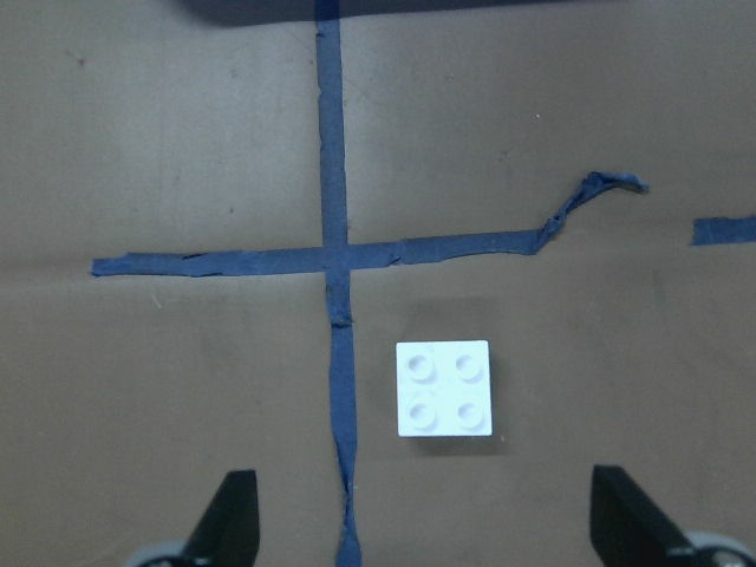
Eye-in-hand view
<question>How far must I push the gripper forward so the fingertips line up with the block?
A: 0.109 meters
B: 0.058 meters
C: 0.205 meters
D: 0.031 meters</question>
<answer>D</answer>
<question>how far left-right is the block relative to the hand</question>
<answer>0.009 meters right.</answer>
